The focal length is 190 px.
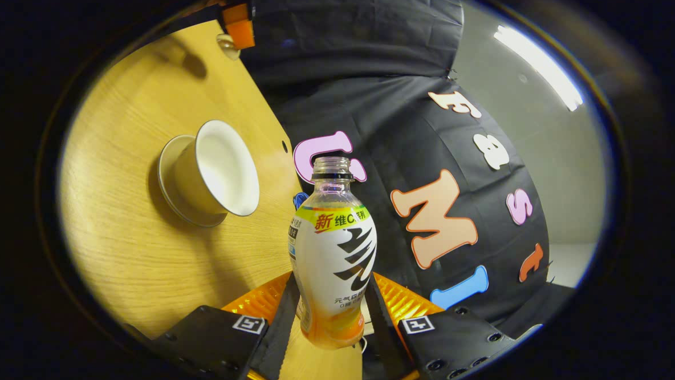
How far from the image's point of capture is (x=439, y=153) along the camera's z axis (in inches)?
30.82

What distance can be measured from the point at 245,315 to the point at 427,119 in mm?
1112

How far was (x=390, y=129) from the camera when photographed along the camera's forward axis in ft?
2.843

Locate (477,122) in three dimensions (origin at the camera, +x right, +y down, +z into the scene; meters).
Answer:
(0.898, -0.494, 0.843)

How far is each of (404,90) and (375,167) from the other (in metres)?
0.673

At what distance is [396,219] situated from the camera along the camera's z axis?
2.280ft

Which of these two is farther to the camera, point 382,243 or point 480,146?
point 480,146

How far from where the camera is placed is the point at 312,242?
4.15 inches

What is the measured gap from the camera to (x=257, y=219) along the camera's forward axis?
12.29 inches

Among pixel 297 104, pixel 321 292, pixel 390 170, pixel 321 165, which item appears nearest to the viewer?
pixel 321 292

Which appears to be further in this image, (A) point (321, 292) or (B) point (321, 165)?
(B) point (321, 165)

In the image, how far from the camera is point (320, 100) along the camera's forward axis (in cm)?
91.0

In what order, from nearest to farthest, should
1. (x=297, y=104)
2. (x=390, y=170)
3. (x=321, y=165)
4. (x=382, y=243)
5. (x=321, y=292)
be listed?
(x=321, y=292) → (x=321, y=165) → (x=382, y=243) → (x=390, y=170) → (x=297, y=104)

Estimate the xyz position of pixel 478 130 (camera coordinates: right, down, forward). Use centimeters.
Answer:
(86.2, -42.1, 82.1)

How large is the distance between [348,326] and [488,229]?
85.8 centimetres

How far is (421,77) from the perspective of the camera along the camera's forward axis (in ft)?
3.128

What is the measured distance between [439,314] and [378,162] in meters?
0.776

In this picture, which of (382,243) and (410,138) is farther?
(410,138)

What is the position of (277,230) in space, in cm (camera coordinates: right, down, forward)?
(-13.6, 10.2, 38.7)

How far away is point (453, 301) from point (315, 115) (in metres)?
1.216

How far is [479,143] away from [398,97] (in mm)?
572

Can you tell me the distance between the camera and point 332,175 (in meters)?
0.125

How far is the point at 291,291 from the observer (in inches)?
4.23
